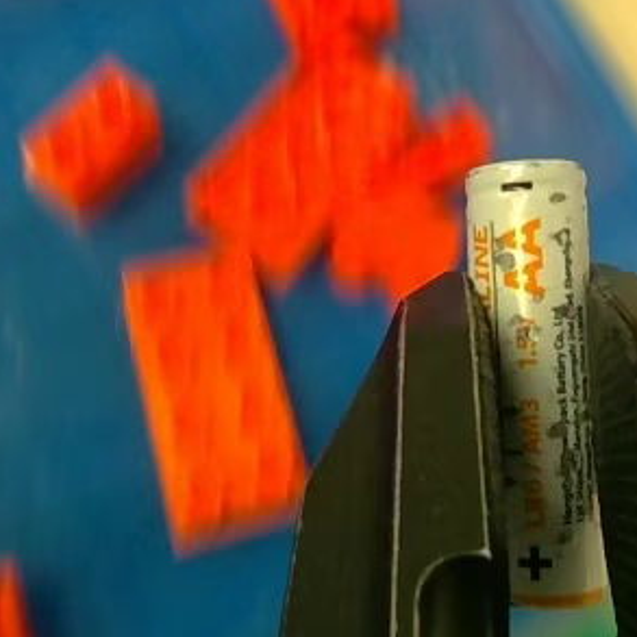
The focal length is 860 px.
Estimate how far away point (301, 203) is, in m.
0.206
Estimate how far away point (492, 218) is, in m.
0.094
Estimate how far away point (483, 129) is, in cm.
22.4
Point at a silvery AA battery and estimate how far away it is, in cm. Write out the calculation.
Location: (535, 366)
Edges: (524, 159), (547, 607)
Span in the image = √((547 - 524)² + (607 - 159)²) = 449 px
Actual span ≈ 4.6 cm
Distance = focal length · actual span / span in the image = 860 · 4.6 / 449 = 8.8 cm
